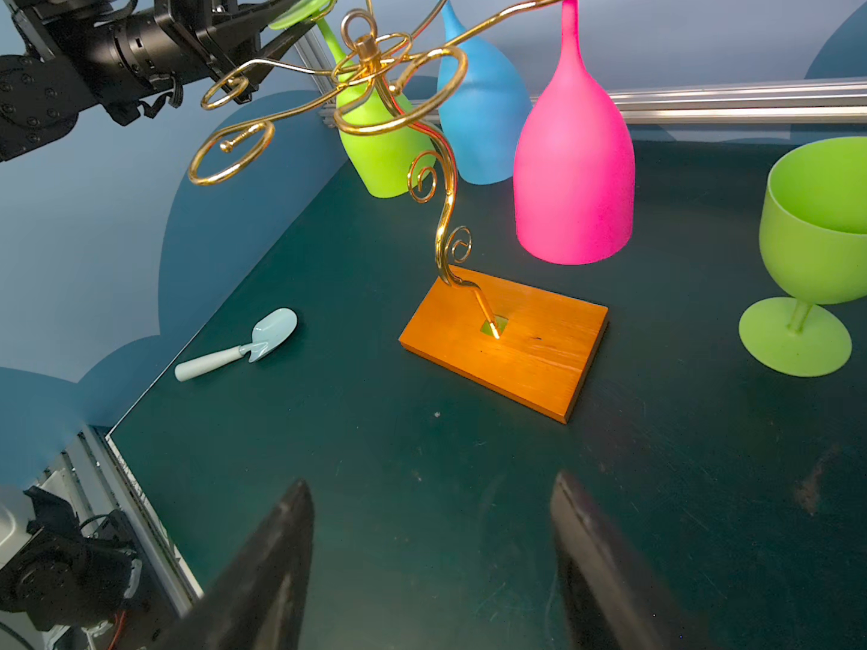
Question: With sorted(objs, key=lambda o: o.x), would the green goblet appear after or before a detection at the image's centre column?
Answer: After.

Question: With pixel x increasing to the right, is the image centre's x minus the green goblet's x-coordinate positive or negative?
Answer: Negative.

